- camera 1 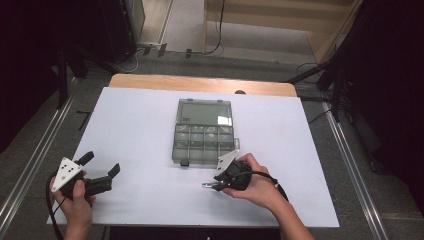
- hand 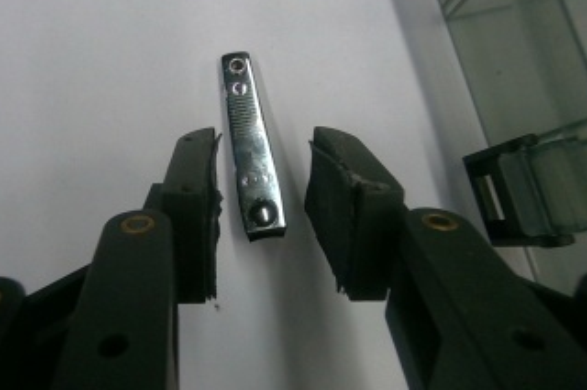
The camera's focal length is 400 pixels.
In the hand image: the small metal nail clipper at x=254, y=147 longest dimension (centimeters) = 5.7
